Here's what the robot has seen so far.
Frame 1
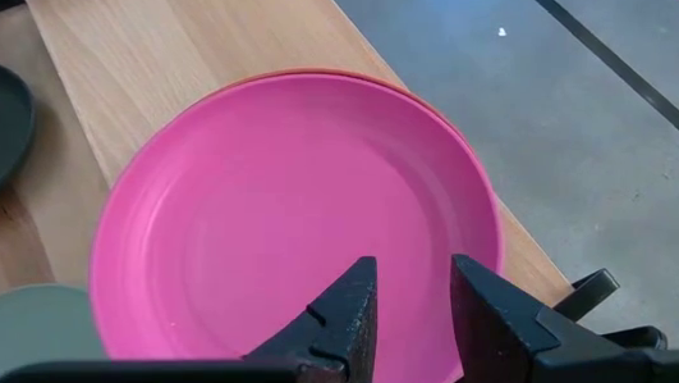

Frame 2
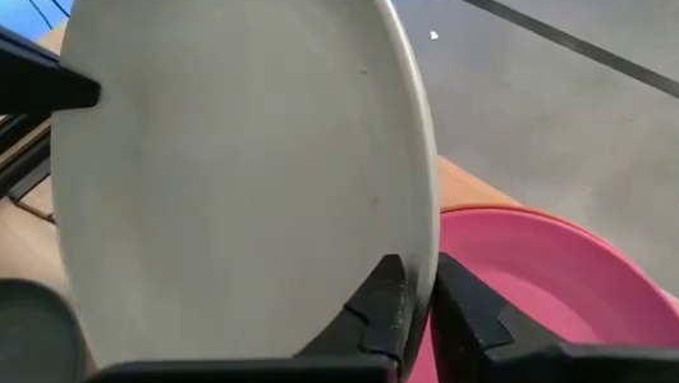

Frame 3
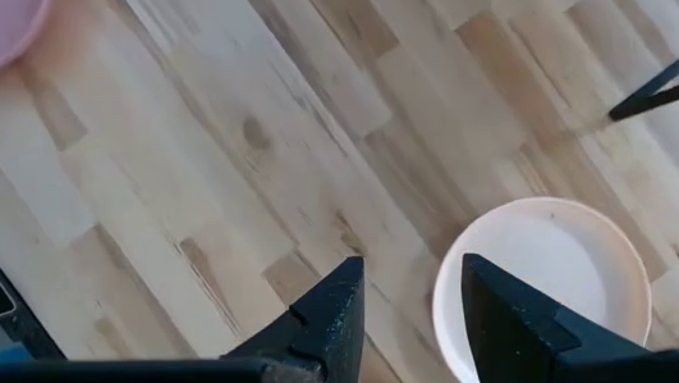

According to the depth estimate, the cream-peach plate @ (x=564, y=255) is 0.35 m from the camera.
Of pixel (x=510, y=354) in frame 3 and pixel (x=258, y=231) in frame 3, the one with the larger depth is pixel (x=258, y=231) in frame 3.
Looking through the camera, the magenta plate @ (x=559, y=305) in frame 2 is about 0.22 m away.
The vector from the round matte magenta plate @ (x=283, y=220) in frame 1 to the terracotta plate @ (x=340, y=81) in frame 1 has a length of 0.09 m.
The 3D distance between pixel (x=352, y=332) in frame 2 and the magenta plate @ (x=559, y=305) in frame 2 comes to 0.20 m.
